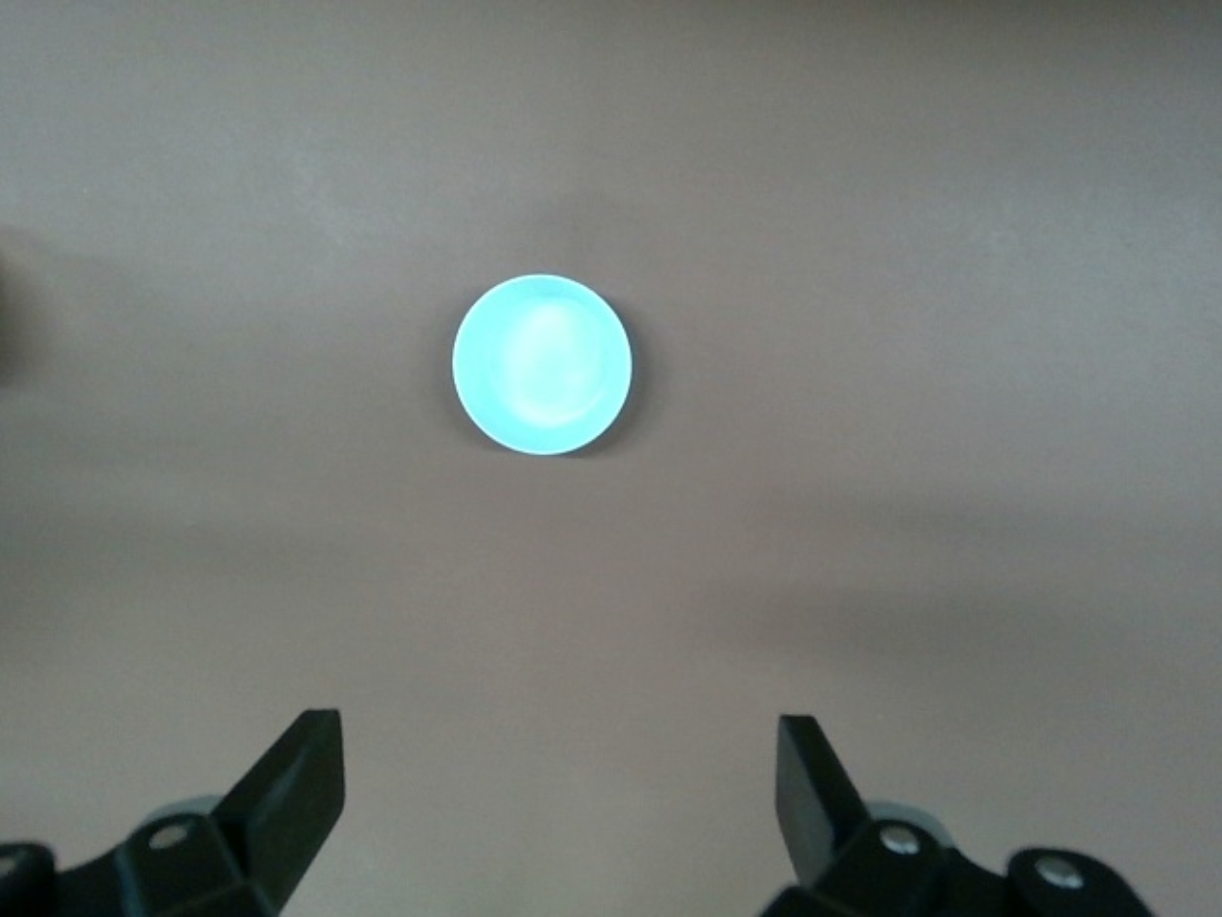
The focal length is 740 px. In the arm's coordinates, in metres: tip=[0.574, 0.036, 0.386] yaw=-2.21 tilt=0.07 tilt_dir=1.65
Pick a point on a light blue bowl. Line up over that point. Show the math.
Light blue bowl: at (541, 344)
Spot straight below the gripper: (622, 458)
Error right in the image ≈ -0.058 m
Error up in the image ≈ 0.083 m
Image right, in the arm's axes = (cos(yaw), sin(yaw)) = (cos(-2.21), sin(-2.21)) = (-0.597, -0.803)
Image up, in the arm's axes = (-sin(yaw), cos(yaw)) = (0.803, -0.597)
Move = error right × image right + error up × image up = -0.058 × (-0.597, -0.803) + 0.083 × (0.803, -0.597) = (0.101, -0.003) m
New position = tip + move = (0.574, 0.036) + (0.101, -0.003) = (0.675, 0.033) m
Distance to move = √(0.101² + (-0.003)²) = 0.101 m
Lined up before moving (within 0.02 m)? 0.101 ≥ 0.02, so no
